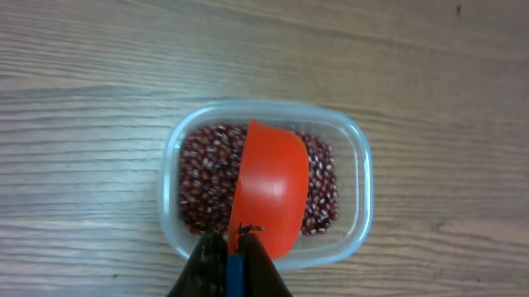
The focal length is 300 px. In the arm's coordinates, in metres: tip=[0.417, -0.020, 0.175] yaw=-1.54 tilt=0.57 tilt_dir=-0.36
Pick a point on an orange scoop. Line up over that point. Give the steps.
Orange scoop: pixel (272, 181)
Where the gripper would land: (196, 200)
Gap right in the picture: about 0.019 m
Gap up in the picture: about 0.019 m
Picture right, in the arm's axes = (cos(yaw), sin(yaw)) = (cos(-1.54), sin(-1.54)) = (0.031, -1.000)
Picture up, in the arm's axes = (-sin(yaw), cos(yaw)) = (1.000, 0.031)
Move = gap right * picture right + gap up * picture up = 0.019 * (0.031, -1.000) + 0.019 * (1.000, 0.031) = (0.020, -0.018) m
New position = tip + move = (0.417, -0.020) + (0.020, -0.018) = (0.437, -0.038) m
Length of the move = sqrt(0.020^2 + (-0.018)^2) = 0.027 m
Lined up already (within 0.02 m)? 0.027 >= 0.02, so no
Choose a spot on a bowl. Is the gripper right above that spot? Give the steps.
Bowl: pixel (325, 249)
Where the gripper would land: (196, 200)
Gap right in the picture: about 0.094 m
Gap up in the picture: about -0.035 m
Picture right, in the arm's axes = (cos(yaw), sin(yaw)) = (cos(-1.54), sin(-1.54)) = (0.031, -1.000)
Picture up, in the arm's axes = (-sin(yaw), cos(yaw)) = (1.000, 0.031)
Move = gap right * picture right + gap up * picture up = 0.094 * (0.031, -1.000) + (-0.035) * (1.000, 0.031) = (-0.032, -0.095) m
New position = tip + move = (0.417, -0.020) + (-0.032, -0.095) = (0.385, -0.115) m
Length of the move = sqrt((-0.032)^2 + (-0.095)^2) = 0.100 m
Lined up (within 0.02 m)? 0.100 >= 0.02, so no
